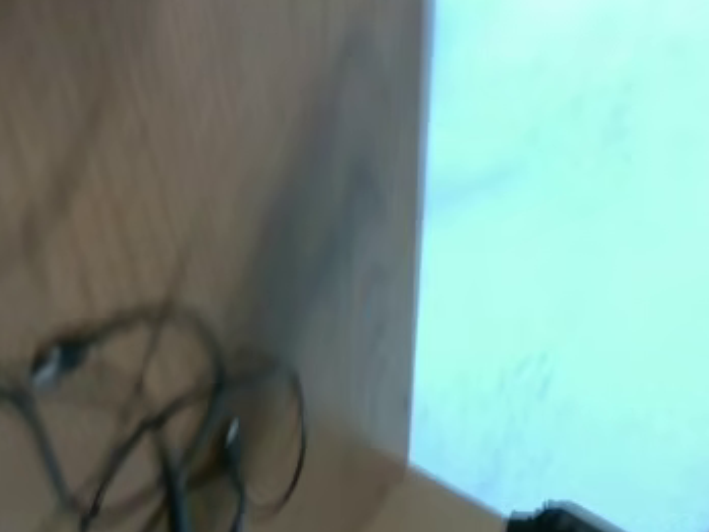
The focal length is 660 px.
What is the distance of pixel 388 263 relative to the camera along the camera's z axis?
0.688 metres

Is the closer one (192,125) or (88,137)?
(88,137)

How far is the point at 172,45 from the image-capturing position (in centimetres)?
29.5

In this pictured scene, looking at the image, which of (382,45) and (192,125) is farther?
(382,45)

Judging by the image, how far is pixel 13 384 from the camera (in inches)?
11.83

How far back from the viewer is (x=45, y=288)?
292 mm

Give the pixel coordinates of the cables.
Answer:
(159, 416)

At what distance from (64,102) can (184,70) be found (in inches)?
2.75

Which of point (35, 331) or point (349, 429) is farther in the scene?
point (349, 429)

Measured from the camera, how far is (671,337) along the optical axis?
61.1 centimetres

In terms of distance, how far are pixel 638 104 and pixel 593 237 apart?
0.130 m

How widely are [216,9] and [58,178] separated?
0.111 m

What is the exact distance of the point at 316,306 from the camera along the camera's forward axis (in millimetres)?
584

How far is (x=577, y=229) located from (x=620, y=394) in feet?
0.696

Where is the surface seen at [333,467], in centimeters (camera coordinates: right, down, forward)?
(-2.9, 25.3, 82.3)

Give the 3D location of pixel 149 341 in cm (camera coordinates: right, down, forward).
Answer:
(-12.5, 4.6, 38.7)

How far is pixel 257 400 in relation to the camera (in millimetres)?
573

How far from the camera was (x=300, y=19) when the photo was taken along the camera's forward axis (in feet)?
1.222
